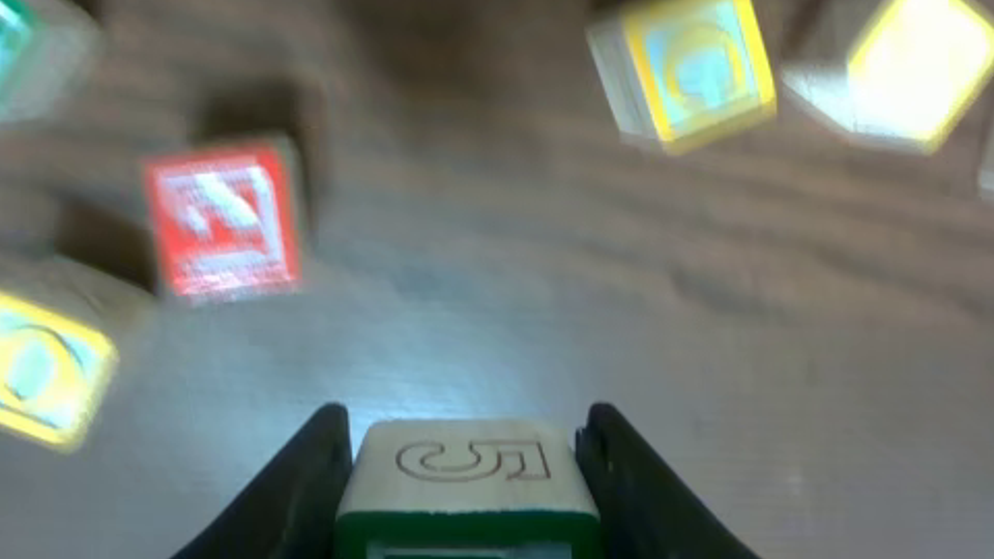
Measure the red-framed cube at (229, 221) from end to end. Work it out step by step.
Real span ≈ 3.4 cm
Edge pixels: (218, 147), (240, 296)
Span in pixels = √((240 − 218)² + (296 − 147)²) = 151 px
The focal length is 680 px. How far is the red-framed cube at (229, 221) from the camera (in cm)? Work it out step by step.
Distance = focal length × real span ÷ span in pixels = 680 × 3.4 ÷ 151 = 15.3 cm
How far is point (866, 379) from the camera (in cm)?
20.5
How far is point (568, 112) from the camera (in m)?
0.181
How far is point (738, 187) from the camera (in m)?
0.190
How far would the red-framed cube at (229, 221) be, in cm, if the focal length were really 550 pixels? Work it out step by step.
Distance = focal length × real span ÷ span in pixels = 550 × 3.4 ÷ 151 = 12.4 cm
